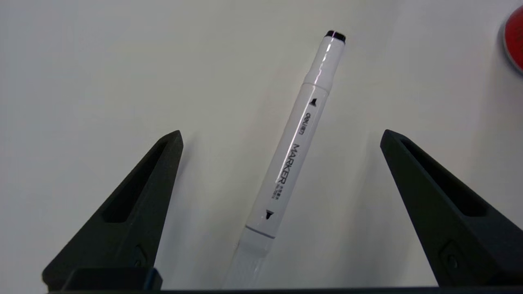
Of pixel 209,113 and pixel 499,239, pixel 209,113 is lower.
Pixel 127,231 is 7.7 centimeters above the table.
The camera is 15.0 centimeters above the table.
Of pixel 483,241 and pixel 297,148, pixel 483,241 is higher.
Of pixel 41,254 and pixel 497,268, pixel 41,254 is lower.
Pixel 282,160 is 1.5 centimeters above the table.
